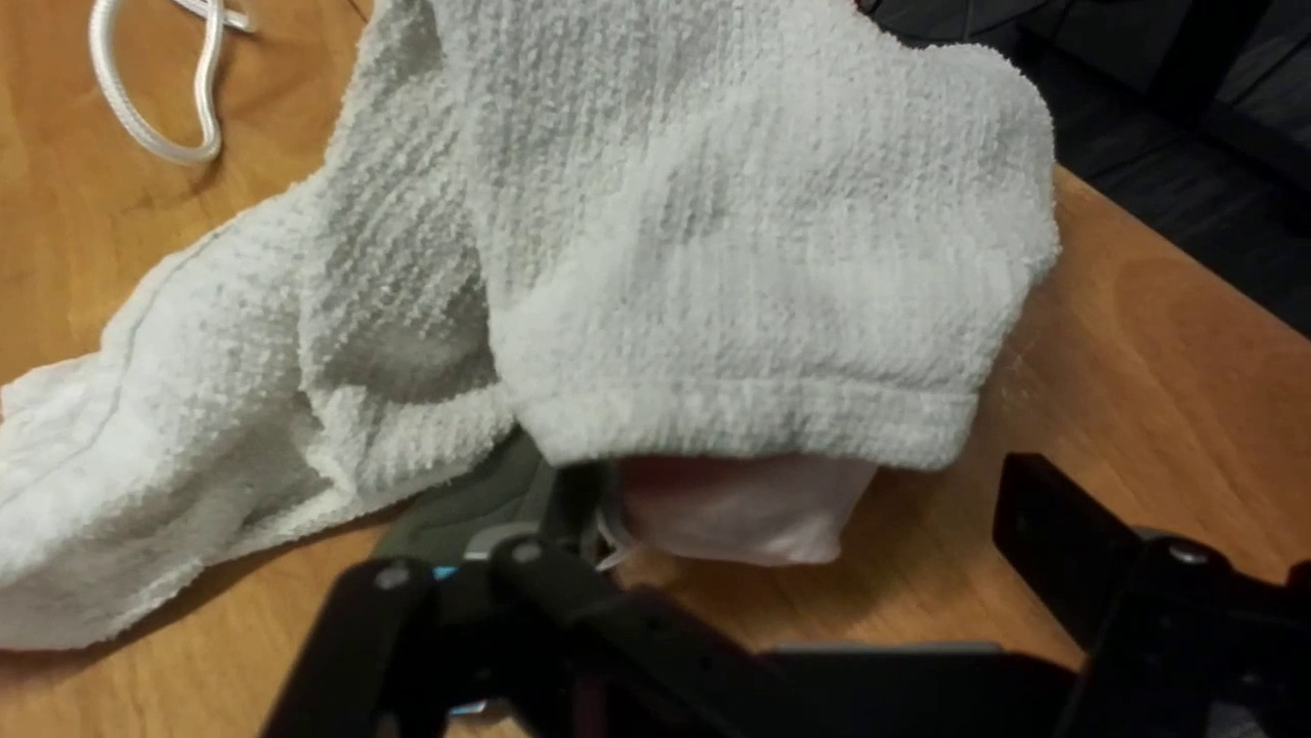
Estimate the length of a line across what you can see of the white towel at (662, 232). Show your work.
Physical span ≈ 23.9 cm
Opposite edges: (101, 350), (1051, 152)
Span in the image = √((1051 − 101)² + (350 − 152)²) = 970 px
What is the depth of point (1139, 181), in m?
1.177
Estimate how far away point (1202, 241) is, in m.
1.116
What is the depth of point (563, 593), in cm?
10.4
